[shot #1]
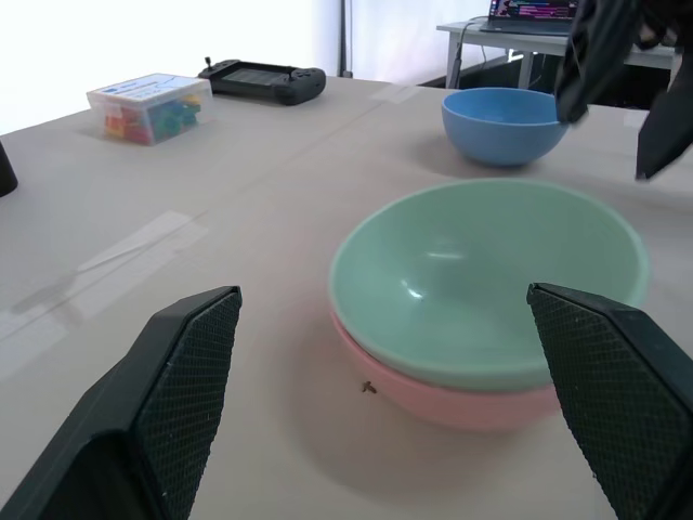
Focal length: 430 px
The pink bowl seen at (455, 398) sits 16.0 centimetres from the camera.
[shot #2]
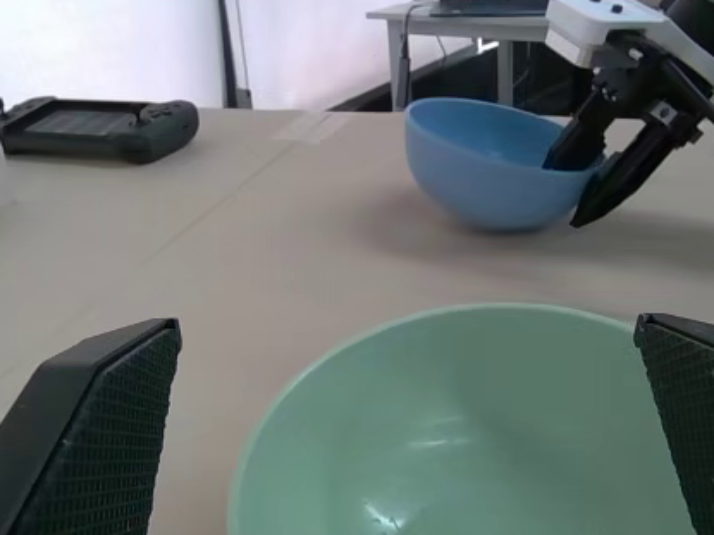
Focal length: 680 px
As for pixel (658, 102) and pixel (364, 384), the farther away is pixel (658, 102).
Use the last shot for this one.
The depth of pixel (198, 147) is 70.3 centimetres.
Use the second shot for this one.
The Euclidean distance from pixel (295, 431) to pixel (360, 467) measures 3.5 centimetres.
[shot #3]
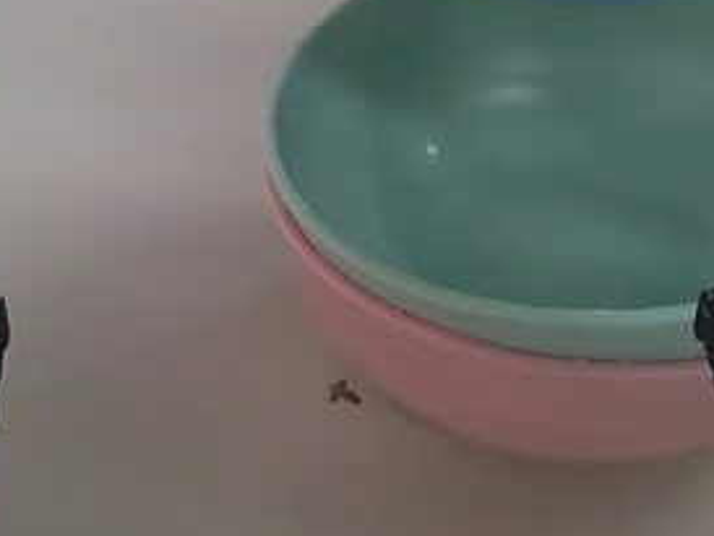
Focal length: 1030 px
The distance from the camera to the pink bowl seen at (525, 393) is 18.2 centimetres.
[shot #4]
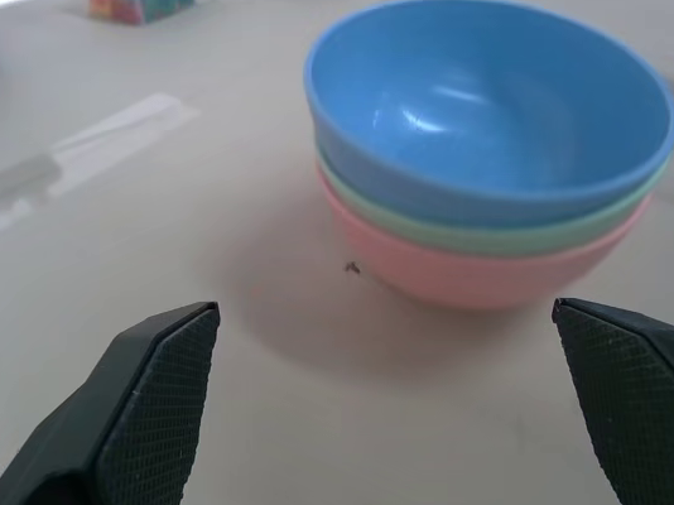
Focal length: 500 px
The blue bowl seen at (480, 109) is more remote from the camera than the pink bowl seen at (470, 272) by 9.2 centimetres.
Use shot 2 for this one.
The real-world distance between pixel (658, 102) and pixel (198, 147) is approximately 46.7 centimetres.
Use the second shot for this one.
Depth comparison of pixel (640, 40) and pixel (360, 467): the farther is pixel (640, 40).
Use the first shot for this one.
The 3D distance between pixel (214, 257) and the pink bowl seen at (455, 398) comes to 23.5 centimetres.
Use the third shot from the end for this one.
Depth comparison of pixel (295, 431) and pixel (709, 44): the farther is pixel (709, 44).
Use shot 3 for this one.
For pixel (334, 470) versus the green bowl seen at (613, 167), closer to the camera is pixel (334, 470).
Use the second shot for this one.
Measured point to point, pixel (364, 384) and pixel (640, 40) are 24.5 centimetres apart.
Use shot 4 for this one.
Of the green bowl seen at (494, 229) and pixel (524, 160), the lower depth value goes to the green bowl seen at (494, 229).
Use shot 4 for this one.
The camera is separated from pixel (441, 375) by 19.8 centimetres.
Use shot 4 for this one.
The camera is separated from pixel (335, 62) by 22.6 centimetres.
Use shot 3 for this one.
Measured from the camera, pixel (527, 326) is 17.1 centimetres away.
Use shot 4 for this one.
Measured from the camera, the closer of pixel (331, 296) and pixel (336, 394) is pixel (336, 394).
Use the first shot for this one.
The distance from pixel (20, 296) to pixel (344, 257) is 25.8 centimetres.
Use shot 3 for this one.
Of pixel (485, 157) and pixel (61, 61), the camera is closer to pixel (485, 157).
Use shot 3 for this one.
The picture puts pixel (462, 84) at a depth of 27.6 centimetres.
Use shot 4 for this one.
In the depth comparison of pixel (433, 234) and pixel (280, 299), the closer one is pixel (433, 234).
